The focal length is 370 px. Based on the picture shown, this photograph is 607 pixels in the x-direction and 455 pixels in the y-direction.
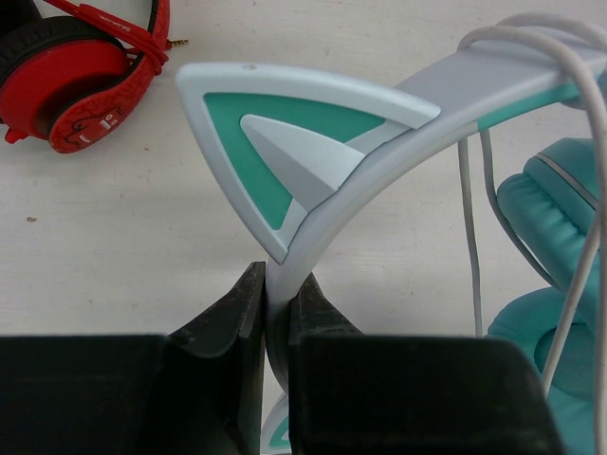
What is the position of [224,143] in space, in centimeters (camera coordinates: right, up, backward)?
(-1.6, 1.9, -8.2)

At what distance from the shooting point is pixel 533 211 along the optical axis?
0.11m

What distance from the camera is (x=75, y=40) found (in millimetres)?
215

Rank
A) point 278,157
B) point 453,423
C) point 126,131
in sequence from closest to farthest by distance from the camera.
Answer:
point 453,423 < point 278,157 < point 126,131

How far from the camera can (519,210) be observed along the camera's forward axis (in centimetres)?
11.5

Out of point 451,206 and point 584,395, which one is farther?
point 451,206

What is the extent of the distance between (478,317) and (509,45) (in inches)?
13.73

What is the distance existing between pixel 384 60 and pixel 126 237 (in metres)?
0.27

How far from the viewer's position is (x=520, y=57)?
7.7 centimetres

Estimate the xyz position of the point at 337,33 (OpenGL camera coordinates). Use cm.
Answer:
(3.4, 16.8, -31.4)

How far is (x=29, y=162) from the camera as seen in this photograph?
0.29 meters

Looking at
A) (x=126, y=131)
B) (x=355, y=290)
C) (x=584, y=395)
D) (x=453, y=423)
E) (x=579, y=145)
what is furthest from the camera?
(x=355, y=290)

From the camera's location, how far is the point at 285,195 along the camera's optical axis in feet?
0.29

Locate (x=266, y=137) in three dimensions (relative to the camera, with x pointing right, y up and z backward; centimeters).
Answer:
(-0.7, 2.0, -8.1)

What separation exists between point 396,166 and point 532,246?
64 mm

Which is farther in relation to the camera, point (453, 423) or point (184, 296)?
point (184, 296)

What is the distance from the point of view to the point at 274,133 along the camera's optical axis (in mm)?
80

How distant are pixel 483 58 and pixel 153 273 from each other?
0.965 ft

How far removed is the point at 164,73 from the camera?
295 millimetres

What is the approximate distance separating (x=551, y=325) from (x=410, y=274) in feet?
0.62

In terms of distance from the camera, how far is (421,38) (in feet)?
1.07

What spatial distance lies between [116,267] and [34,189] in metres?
0.09

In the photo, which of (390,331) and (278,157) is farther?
(390,331)
